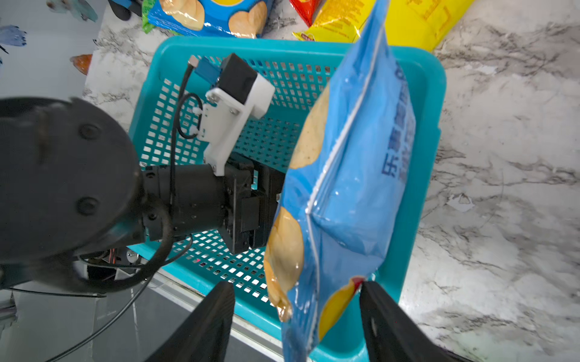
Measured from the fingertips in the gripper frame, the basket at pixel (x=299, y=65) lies 0.6 centimetres to the right, 9.3 centimetres up and 19.0 centimetres forward.
